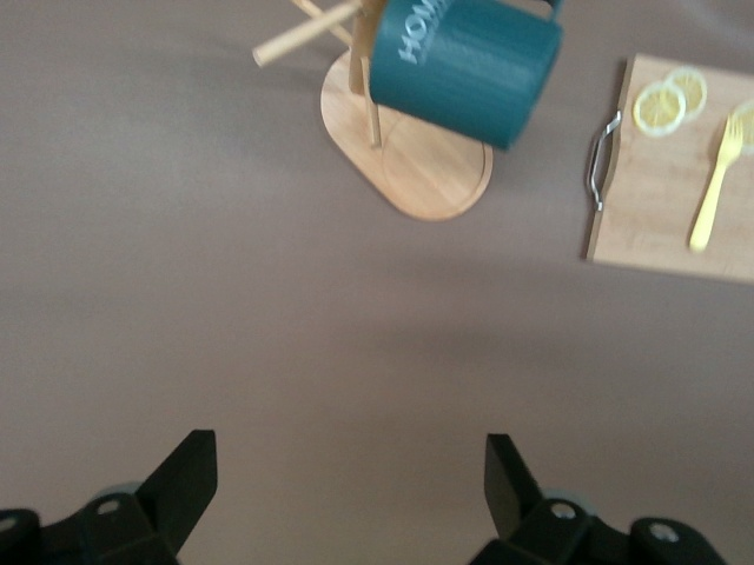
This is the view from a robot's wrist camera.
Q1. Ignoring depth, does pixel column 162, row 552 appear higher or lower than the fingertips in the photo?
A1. lower

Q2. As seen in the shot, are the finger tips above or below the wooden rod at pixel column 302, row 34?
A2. below

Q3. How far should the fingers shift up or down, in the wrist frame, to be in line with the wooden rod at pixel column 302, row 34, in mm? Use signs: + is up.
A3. 204

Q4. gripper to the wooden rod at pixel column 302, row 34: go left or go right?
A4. left

